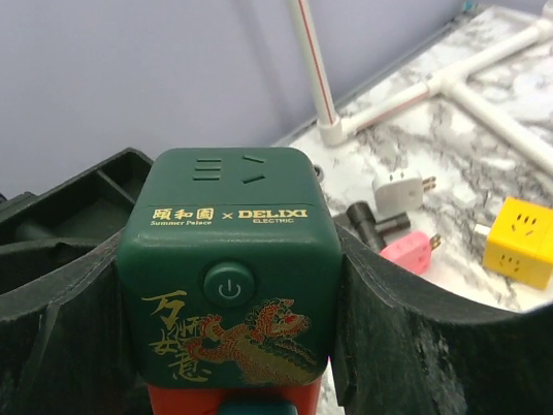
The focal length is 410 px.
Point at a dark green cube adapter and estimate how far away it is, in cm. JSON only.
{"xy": [230, 254], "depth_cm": 9.4}
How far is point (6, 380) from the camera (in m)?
0.06
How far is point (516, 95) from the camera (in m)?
0.57
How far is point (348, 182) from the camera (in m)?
0.57
